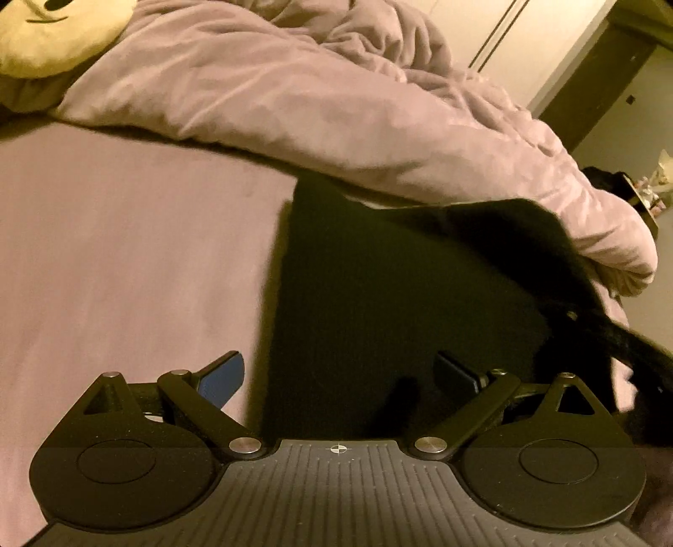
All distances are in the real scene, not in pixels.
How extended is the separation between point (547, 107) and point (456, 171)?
150.57 inches

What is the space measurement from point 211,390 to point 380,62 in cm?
61.3

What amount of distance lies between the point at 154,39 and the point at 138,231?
0.284 m

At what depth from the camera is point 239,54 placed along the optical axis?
326 mm

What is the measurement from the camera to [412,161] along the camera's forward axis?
0.363m

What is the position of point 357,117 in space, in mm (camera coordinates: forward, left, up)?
(348, -25, 198)

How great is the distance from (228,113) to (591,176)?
8.237 ft

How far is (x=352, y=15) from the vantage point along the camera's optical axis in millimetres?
456

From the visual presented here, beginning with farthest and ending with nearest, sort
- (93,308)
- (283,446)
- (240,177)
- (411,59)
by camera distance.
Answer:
(411,59)
(240,177)
(93,308)
(283,446)

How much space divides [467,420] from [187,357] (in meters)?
0.203

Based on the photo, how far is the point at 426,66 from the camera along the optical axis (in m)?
0.615

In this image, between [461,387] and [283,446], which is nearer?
[283,446]

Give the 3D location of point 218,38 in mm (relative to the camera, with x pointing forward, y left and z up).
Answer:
(304, 158, 320)

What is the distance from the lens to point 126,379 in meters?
0.183

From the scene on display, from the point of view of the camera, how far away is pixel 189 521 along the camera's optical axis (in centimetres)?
3.7

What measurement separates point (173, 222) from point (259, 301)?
0.117 metres

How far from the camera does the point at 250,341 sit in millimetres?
238

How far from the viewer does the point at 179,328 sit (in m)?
0.221

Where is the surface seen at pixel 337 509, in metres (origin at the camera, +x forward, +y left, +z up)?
(0.044, 0.000, -0.040)

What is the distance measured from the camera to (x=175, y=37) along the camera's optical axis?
0.284 m

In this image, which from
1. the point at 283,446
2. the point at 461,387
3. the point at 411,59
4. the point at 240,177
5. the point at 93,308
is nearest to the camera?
the point at 283,446

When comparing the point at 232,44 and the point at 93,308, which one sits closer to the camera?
the point at 93,308

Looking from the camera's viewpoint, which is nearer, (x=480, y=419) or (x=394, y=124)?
(x=480, y=419)
